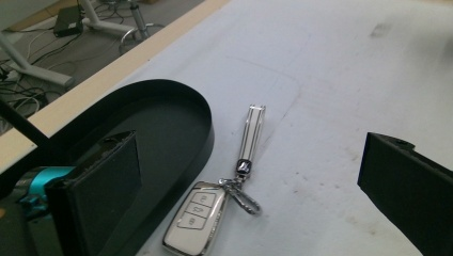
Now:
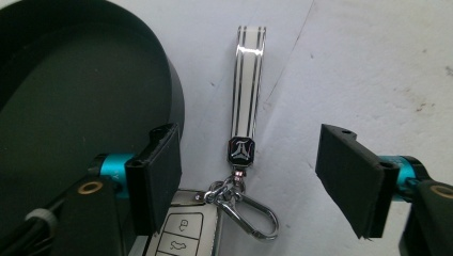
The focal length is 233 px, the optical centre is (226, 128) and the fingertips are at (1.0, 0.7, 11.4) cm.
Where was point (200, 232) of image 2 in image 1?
[212, 203]
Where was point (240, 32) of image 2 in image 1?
[250, 108]
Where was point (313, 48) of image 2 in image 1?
[292, 121]
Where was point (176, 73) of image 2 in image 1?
[213, 124]
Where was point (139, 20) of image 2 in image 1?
[201, 96]
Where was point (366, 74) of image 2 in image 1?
[323, 137]
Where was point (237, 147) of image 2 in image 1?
[241, 164]
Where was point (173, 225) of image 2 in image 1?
[197, 198]
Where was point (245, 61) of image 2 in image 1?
[251, 123]
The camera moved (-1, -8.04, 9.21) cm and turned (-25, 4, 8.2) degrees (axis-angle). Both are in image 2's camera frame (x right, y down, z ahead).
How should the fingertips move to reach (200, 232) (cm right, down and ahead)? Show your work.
Same point in image 1: (212, 203)
Lens distortion: small
With the camera's turn undone = (212, 203) rotated by (25, -4, -8.2) degrees = (200, 102)
Shift in y = 102 - 232 = -130 px
Pixels from centre = 102 - 128 = -26 px
Depth = (focal length · move down - pixels from centre · move ahead) / shift = (233 · (-8.04) - (-26) · 9.21) / (-130) = (-1873.32 - (-239.46)) / (-130) = -1633.86 / (-130) = 12.6 cm
Right of the camera = (x - centre x) · depth / focal length = (200 - 226) · 12.6 / 233 = -1.4 cm
Down from the camera = (y - centre y) · depth / focal length = (232 - 128) · 12.6 / 233 = 5.6 cm
Offset = (right, down, depth) - fingertips = (-1.4, 5.6, 12.6) - (1.0, 0.7, 11.4) = (-2.4, 4.9, 1.2) cm
If I closed now, would that point be between the fingertips? no
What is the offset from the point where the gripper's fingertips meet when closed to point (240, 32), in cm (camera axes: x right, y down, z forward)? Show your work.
Same point in image 1: (250, 108)
Lens distortion: small
With the camera's turn undone = (250, 108) rotated by (25, -4, -8.2) degrees = (224, -8)
Shift in y = -8 - 32 = -40 px
Pixels from centre = -8 - 128 = -136 px
Depth = (focal length · move down - pixels from centre · move ahead) / shift = (233 · (-8.04) - (-136) · 9.21) / (-40) = (-1873.32 - (-1252.56)) / (-40) = -620.76 / (-40) = 15.5 cm
Right of the camera = (x - centre x) · depth / focal length = (240 - 226) · 15.5 / 233 = 0.9 cm
Down from the camera = (y - centre y) · depth / focal length = (32 - 128) · 15.5 / 233 = -6.4 cm
Offset = (right, down, depth) - fingertips = (0.9, -6.4, 15.5) - (1.0, 0.7, 11.4) = (-0.1, -7.1, 4.1) cm
If I closed now, would that point be between the fingertips? no
